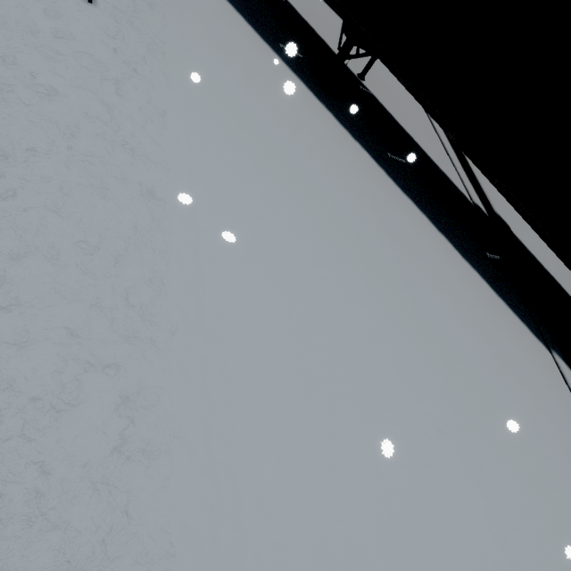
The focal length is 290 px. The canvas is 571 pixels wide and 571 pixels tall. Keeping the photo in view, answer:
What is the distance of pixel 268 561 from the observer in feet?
8.12

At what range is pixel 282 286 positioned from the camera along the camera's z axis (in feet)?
12.5

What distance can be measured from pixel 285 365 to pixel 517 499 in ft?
13.8

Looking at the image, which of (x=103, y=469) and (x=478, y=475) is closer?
(x=103, y=469)

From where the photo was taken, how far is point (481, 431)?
175 inches

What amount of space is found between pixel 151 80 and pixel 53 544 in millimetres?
5199

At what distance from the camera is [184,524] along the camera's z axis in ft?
7.62

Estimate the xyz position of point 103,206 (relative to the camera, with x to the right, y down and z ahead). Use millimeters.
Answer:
(-1893, -819, 2963)

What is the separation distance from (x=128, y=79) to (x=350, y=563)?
6.26 metres

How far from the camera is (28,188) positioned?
2.71 meters

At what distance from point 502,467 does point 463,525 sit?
136 cm

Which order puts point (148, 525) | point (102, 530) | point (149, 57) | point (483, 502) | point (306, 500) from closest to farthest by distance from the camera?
point (102, 530)
point (148, 525)
point (306, 500)
point (483, 502)
point (149, 57)

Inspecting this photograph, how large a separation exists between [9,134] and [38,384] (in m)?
2.49

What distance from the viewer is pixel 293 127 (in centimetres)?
553

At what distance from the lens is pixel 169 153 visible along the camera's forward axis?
3818 mm

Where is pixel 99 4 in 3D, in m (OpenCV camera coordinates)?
(-2.73, -4.12, 4.20)

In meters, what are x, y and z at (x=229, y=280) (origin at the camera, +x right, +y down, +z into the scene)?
(-0.68, -0.06, 3.46)

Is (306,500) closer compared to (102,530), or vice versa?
(102,530)

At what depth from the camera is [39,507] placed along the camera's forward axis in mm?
1916

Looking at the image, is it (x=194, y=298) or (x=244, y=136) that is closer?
(x=194, y=298)

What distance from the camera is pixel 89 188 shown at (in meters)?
2.97

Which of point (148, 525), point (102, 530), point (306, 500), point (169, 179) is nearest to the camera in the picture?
point (102, 530)

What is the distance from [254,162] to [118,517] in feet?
14.7
